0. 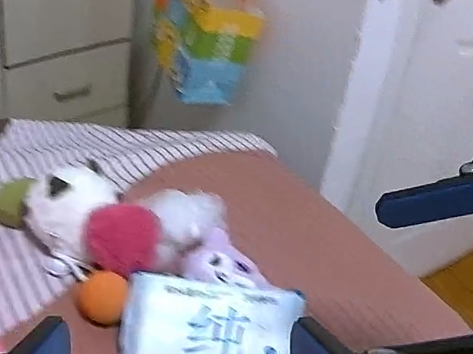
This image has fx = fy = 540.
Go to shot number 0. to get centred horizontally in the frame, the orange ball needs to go right.
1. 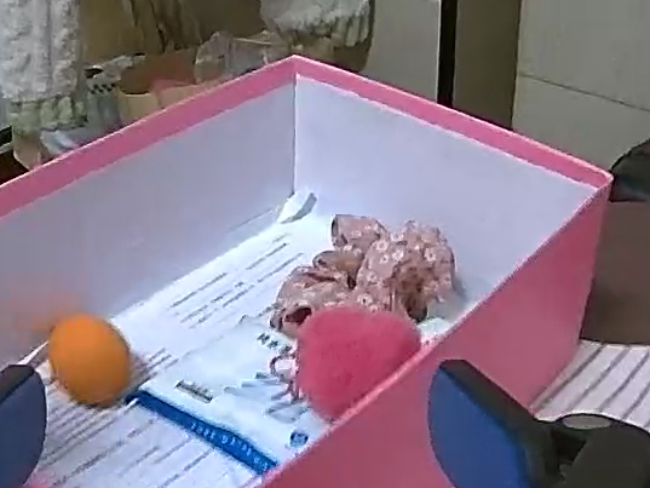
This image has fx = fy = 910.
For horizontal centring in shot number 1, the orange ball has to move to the right.
